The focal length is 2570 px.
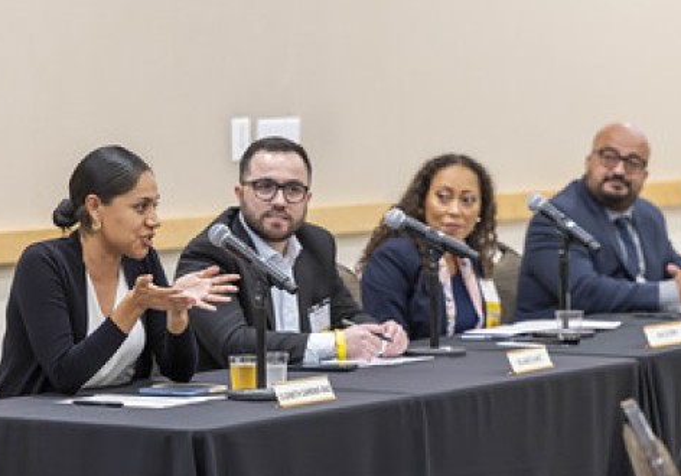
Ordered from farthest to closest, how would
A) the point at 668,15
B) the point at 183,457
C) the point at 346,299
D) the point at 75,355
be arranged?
1. the point at 668,15
2. the point at 346,299
3. the point at 75,355
4. the point at 183,457

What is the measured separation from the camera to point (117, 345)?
18.6 feet

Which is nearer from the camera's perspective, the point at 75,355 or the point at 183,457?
the point at 183,457

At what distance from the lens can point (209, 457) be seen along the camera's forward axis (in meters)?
4.84

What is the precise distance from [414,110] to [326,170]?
606 millimetres

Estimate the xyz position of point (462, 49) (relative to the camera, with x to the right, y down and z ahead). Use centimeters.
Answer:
(49, -75, 1023)

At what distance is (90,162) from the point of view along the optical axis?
6.01 meters

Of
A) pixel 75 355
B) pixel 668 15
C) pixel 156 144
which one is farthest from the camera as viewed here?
pixel 668 15

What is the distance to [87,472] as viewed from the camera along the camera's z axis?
5049 mm

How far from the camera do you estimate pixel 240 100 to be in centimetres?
906

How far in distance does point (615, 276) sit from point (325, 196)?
1332 millimetres

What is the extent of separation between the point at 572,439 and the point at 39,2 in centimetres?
277

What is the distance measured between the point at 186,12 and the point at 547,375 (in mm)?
3062

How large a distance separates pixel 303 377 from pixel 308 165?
96 cm

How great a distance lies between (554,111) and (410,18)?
1.15 meters

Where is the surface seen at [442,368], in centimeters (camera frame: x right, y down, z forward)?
(25, 32, 633)

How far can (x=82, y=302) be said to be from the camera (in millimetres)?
5941

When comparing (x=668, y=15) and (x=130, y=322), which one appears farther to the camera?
(x=668, y=15)

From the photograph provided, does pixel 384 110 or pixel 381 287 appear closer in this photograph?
pixel 381 287

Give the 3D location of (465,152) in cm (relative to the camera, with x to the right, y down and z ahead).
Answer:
(50, -34, 1025)

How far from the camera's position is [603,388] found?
20.9 feet

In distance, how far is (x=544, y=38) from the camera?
35.2ft

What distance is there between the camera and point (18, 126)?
8137 millimetres
